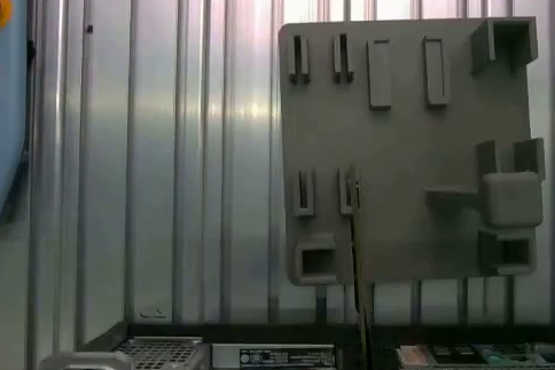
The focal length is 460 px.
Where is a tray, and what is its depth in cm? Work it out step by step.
Location: (429, 144)
Opposite edges: (284, 155), (542, 145)
Size in the image = √((542 - 284)² + (155 - 145)²) = 258 px
Actual size ≈ 20.0 cm
Depth = focal length × actual size / size in the image = 460 × 20.0 / 258 = 35.7 cm
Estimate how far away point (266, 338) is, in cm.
36.1
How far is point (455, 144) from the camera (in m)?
0.375
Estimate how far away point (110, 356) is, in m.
0.240
